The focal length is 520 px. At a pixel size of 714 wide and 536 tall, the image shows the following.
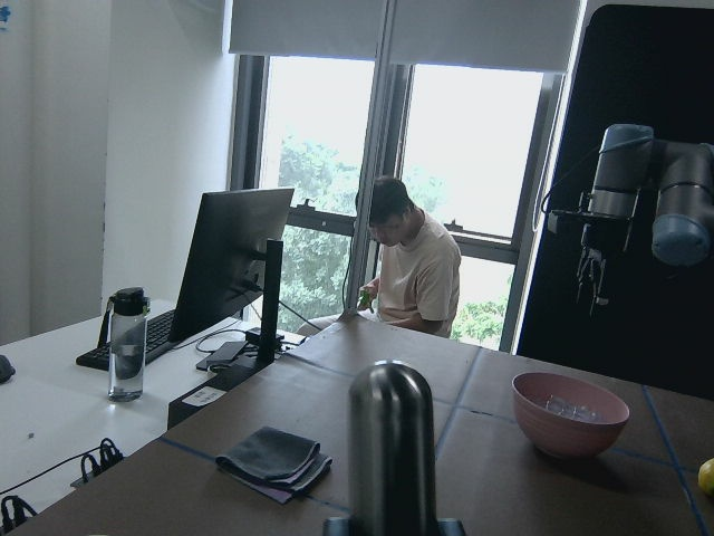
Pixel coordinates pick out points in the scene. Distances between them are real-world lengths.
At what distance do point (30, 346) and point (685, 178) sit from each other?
1459mm

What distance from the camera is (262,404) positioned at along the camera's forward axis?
94.7 cm

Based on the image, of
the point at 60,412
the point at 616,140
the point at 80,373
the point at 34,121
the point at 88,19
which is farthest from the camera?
the point at 34,121

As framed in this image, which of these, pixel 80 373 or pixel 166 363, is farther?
pixel 166 363

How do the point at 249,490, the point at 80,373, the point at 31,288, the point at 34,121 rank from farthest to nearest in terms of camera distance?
the point at 31,288, the point at 34,121, the point at 80,373, the point at 249,490

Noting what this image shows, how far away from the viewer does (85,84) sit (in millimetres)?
2113

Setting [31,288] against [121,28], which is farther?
[31,288]

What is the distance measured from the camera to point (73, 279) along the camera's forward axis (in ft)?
7.528

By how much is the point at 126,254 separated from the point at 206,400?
62.79 inches

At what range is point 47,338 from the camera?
136.0cm

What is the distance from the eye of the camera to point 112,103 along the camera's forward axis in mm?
2135

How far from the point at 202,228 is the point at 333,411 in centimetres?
43.8

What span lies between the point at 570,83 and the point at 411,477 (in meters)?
2.457

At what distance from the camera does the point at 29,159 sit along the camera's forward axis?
2.228 m

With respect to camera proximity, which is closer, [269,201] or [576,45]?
[269,201]

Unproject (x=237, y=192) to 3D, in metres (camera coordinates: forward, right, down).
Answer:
(1.140, -0.265, -0.172)

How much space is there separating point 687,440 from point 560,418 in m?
0.379

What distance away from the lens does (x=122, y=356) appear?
107.5 cm

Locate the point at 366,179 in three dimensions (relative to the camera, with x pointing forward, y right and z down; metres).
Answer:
(1.447, 0.025, -0.256)

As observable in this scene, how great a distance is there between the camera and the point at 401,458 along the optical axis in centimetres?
13.4

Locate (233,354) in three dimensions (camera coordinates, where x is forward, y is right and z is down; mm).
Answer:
(1324, -316, 213)

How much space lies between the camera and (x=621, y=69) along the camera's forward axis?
7.002ft

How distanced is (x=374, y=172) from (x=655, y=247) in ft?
2.678
